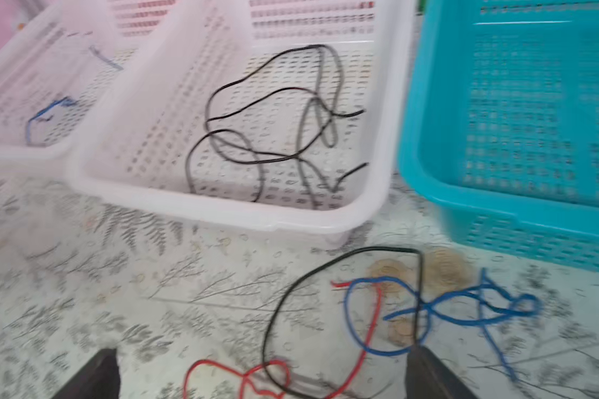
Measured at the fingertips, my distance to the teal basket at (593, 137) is 363 mm.
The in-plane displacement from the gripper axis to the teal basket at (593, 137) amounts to 281 mm to the right and 30 mm down.
